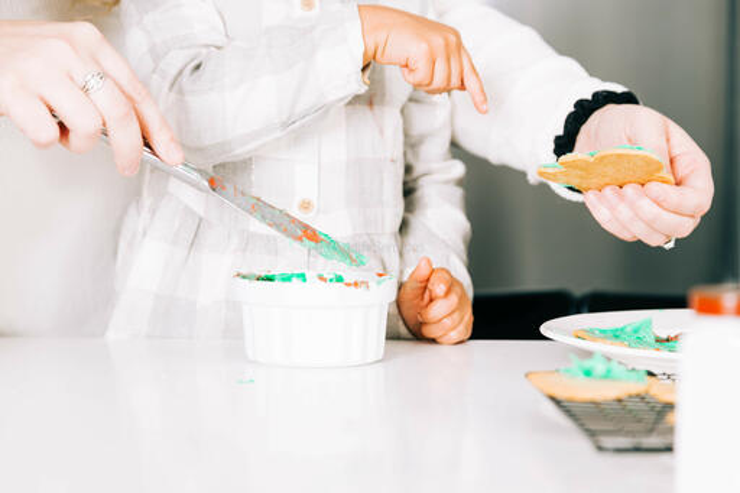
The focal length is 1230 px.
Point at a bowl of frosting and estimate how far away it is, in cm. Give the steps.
Pixel: (315, 317)
Edge pixels: (243, 317), (386, 317)
Span in pixels = 386 - 243 = 143 px
Real span ≈ 8.7 cm
Distance from the camera = focal length · real span / span in pixels = 1230 · 8.7 / 143 = 74.8 cm
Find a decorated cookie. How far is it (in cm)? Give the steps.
Pixel: (607, 169)
Edge pixels: (538, 172), (665, 166)
Span in pixels = √((665 - 538)² + (172 - 166)²) = 127 px
Real span ≈ 8.2 cm
Distance from the camera = focal length · real span / span in pixels = 1230 · 8.2 / 127 = 79.4 cm
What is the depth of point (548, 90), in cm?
100.3
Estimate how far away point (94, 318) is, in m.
1.018
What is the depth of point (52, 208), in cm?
97.5
